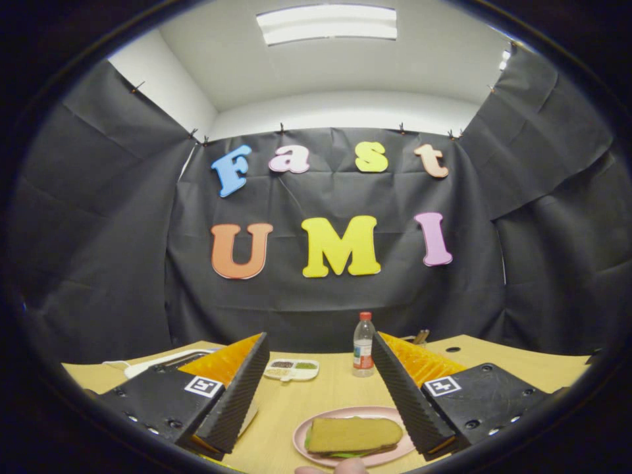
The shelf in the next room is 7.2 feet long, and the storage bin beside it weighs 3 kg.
Judging from the image, how far is the red cap located at 366,316 from the white divided tray located at 291,368? -> around 30.0cm
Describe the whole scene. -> A wide fisheye view looks across a light wooden table, with the black jaws of a gripper coming in from both sides. A sandwich on a pink plate sits near the front, with a clear bottle and a small white tray further back. Black cloth hangs behind the table with big colourful letters spelling Fast UMI, and a bright light is on the ceiling.
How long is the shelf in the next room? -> 7.2 feet
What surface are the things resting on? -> A light wooden table
What is the depth value of the spot at 487,155? -> around 83.6cm
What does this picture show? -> A two-fingered gripper reaches over a light wooden table with a sandwich on a pink plate, a bottle and a small tray, in front of a black curtain with colourful letters.
